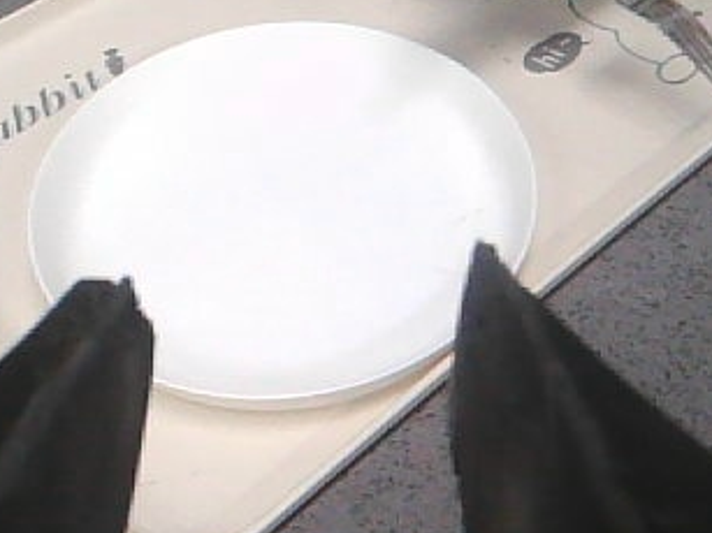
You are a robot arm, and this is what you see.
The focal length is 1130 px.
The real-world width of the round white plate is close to eighteen centimetres.
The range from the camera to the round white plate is forty-three centimetres.
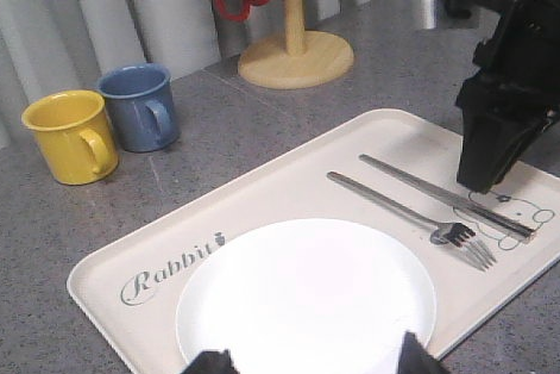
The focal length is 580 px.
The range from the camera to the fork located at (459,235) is forty-eight centimetres.
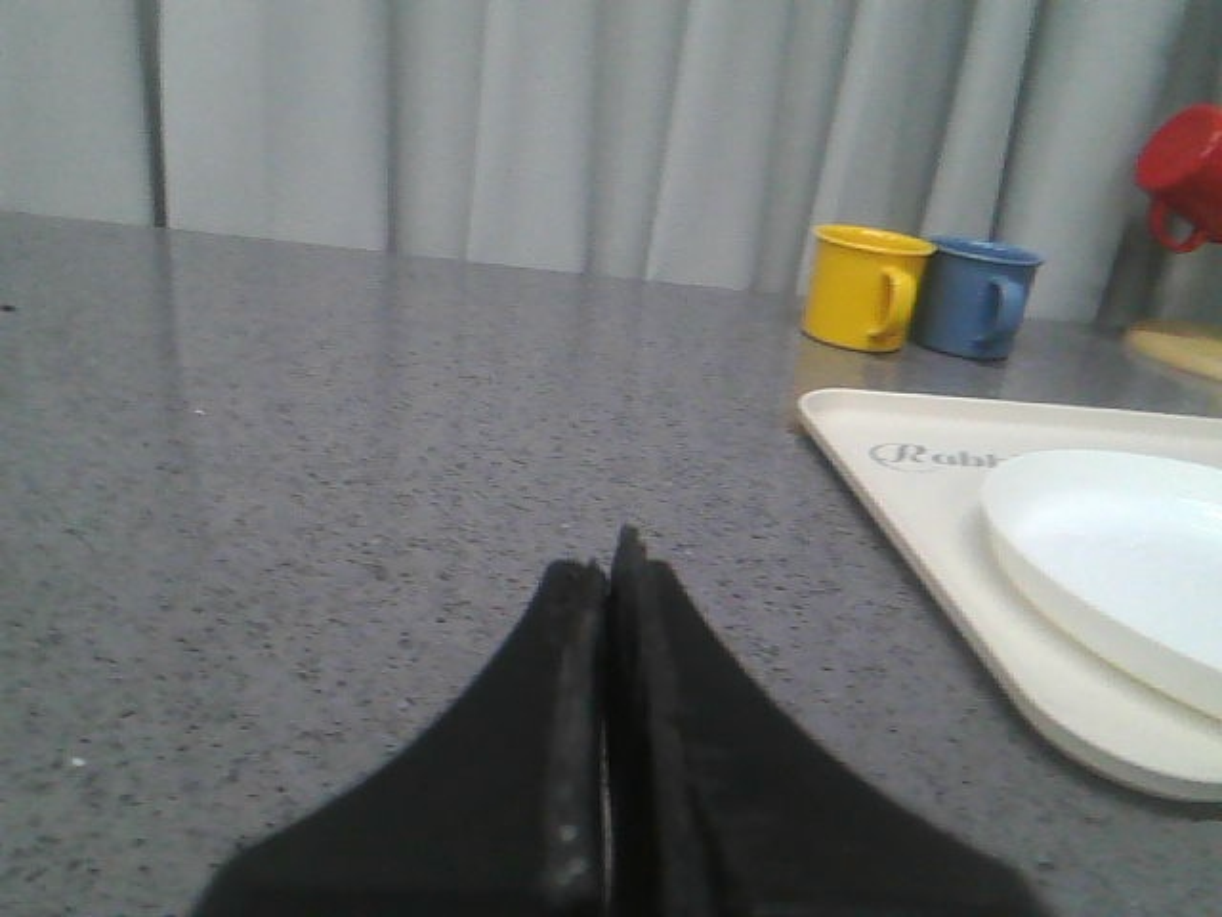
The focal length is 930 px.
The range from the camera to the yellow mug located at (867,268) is fifty-seven centimetres.
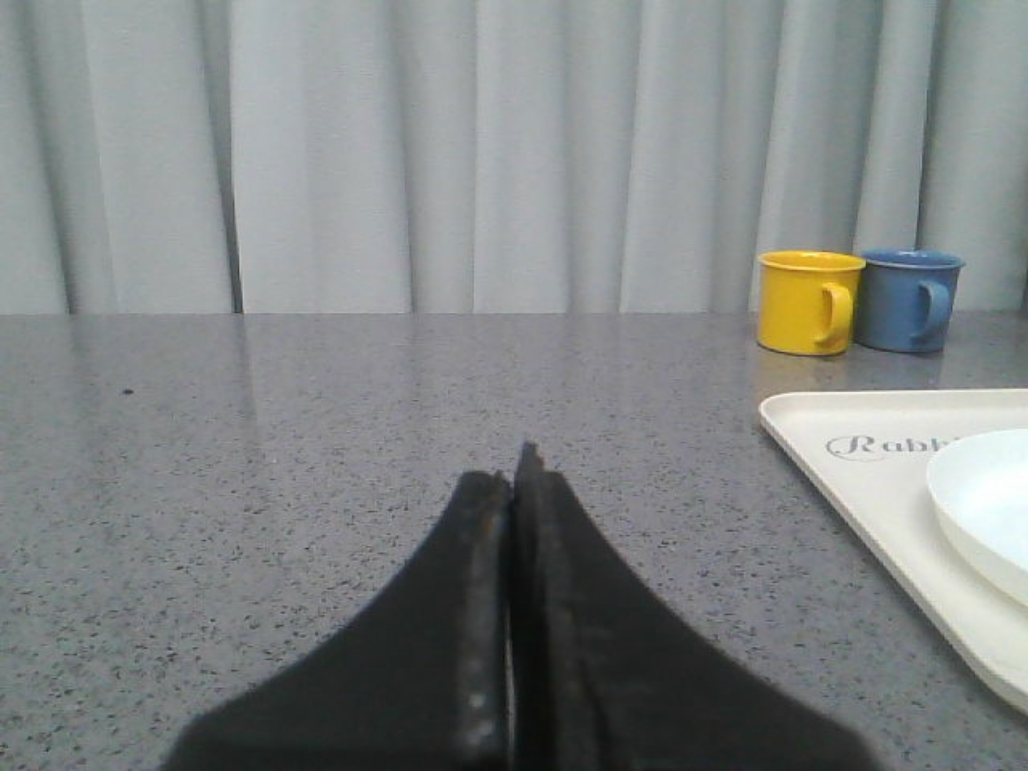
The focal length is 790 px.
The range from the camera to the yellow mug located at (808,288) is fifty-seven centimetres.
